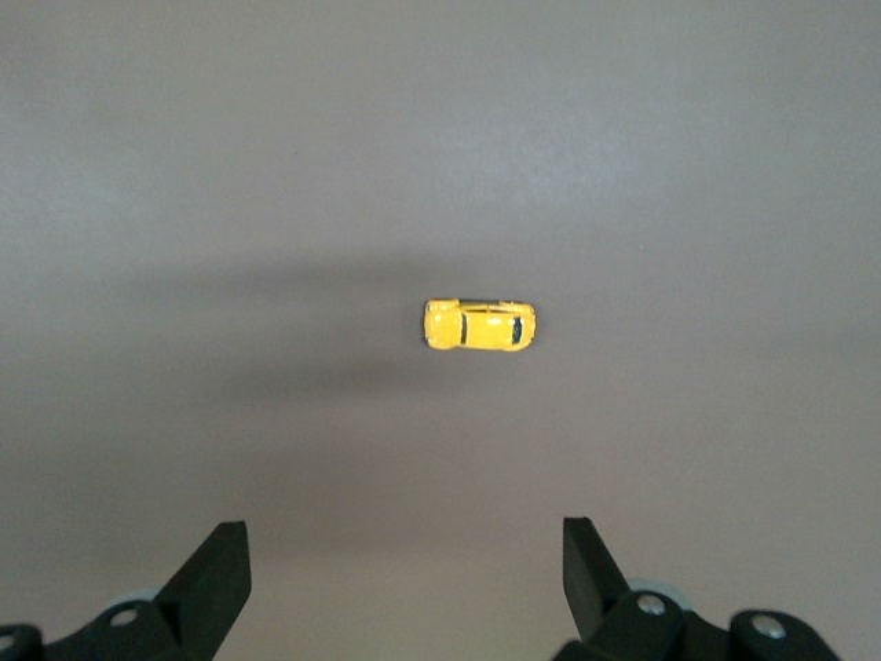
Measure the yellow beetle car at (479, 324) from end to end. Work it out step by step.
Real span ≈ 10.5 cm
Endpoints: (424, 323), (534, 326)
Span in pixels = √((534 − 424)² + (326 − 323)²) = 110 px
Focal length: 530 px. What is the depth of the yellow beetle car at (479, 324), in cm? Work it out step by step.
Depth = focal length × real span / span in pixels = 530 × 10.5 / 110 = 50.6 cm
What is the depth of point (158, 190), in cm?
51.0
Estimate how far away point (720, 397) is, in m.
0.540
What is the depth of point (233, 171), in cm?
50.4
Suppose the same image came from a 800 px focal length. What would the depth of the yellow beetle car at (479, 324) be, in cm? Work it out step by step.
Depth = focal length × real span / span in pixels = 800 × 10.5 / 110 = 76.4 cm
